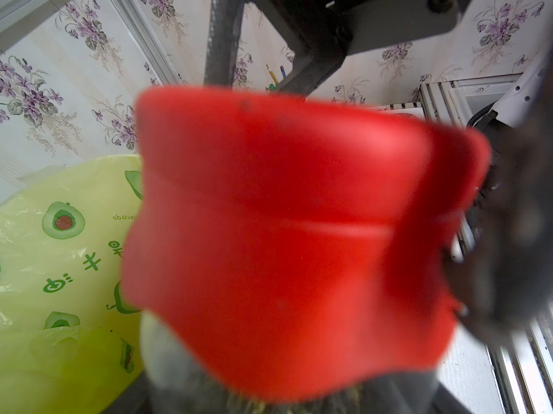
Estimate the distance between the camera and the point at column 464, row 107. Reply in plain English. The point at column 464, row 107 sits about 22.0 inches away.
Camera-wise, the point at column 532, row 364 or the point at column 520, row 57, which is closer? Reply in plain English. The point at column 532, row 364 is the nearer one.
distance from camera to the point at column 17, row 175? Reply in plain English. 16.7 inches.
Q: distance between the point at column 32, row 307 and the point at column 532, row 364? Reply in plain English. Somewhere around 24.4 inches.
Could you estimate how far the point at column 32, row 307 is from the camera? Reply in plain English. Around 10.3 inches.
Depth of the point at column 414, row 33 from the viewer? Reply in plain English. I'd say 3.7 inches.
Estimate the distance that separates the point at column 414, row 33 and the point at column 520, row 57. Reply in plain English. Roughly 29.6 inches in a straight line.
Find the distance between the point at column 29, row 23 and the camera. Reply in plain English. About 17.1 inches.
